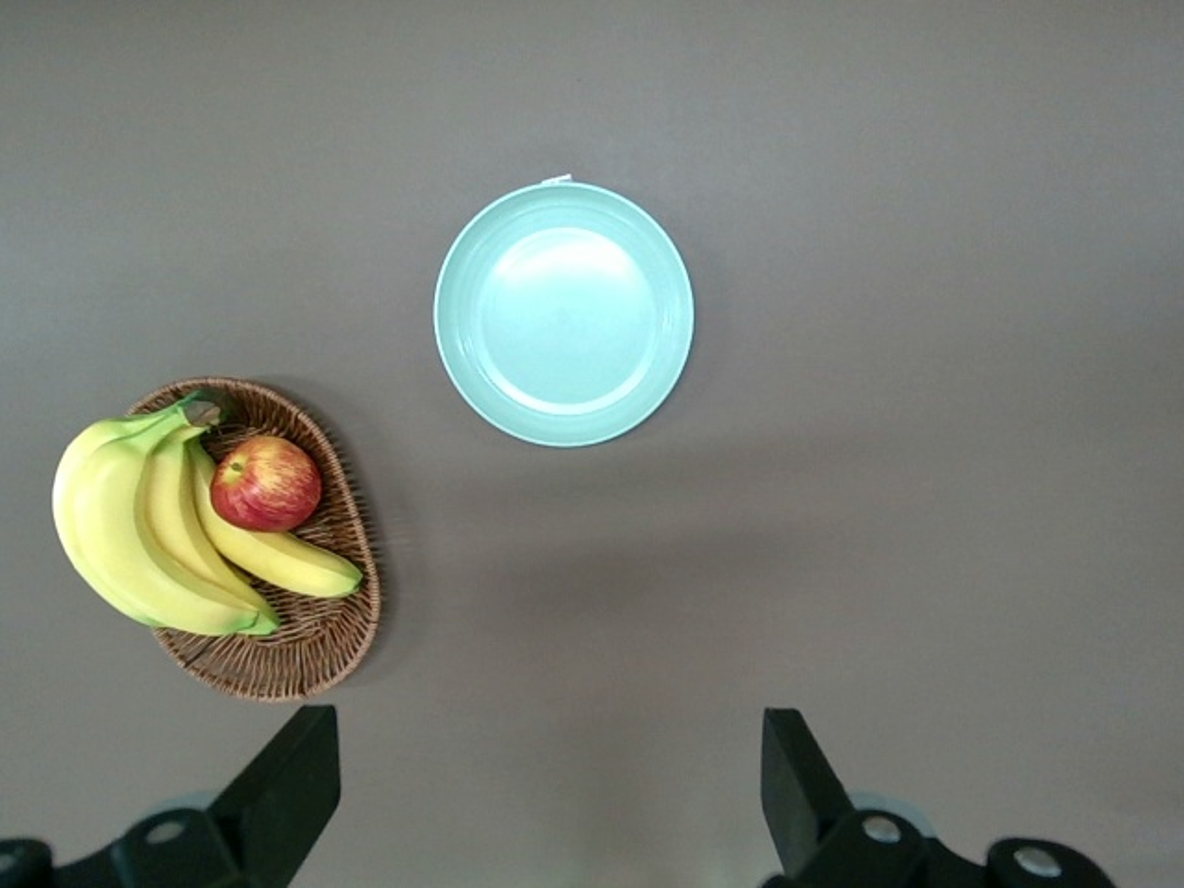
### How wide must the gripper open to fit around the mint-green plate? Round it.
20 cm

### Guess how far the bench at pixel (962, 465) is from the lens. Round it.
58 cm

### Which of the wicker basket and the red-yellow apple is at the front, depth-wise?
The red-yellow apple

